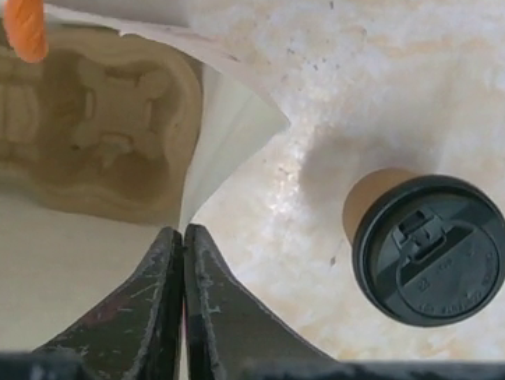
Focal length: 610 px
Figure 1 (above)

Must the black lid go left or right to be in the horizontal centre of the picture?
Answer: Left
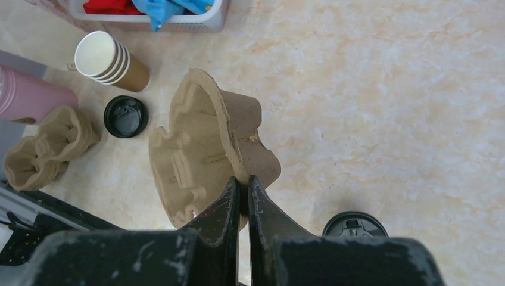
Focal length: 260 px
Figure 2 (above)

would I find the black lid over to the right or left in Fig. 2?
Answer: Left
